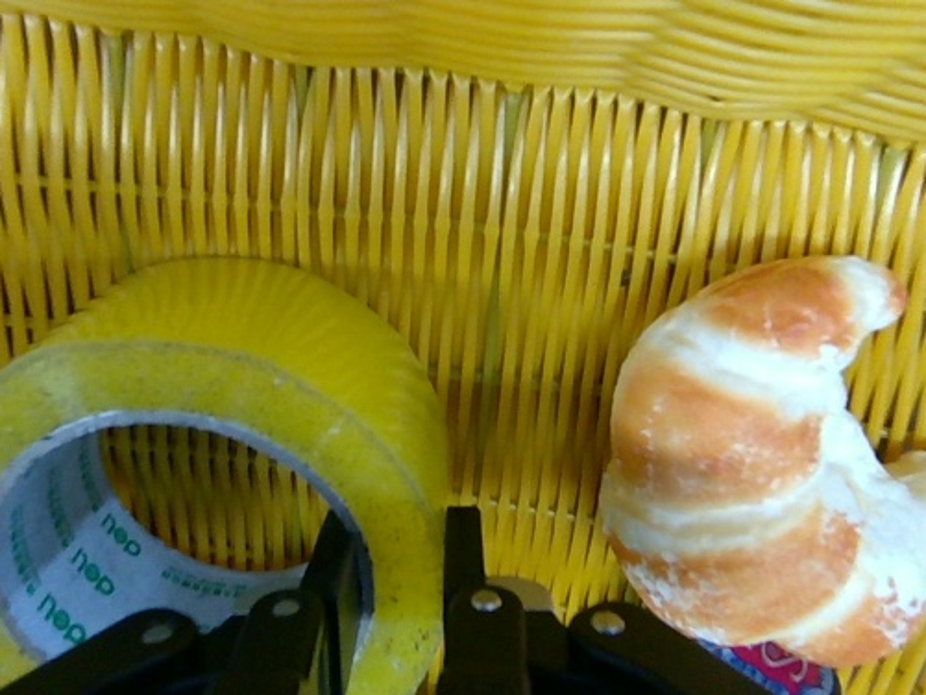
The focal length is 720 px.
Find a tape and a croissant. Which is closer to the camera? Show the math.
Tape: pixel (170, 464), depth ≈ 18.8 cm
Croissant: pixel (780, 464), depth ≈ 13.8 cm
Comparison: 13.8 < 18.8
Answer: croissant
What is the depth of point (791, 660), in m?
0.17
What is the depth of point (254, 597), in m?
0.18
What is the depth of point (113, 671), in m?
0.10
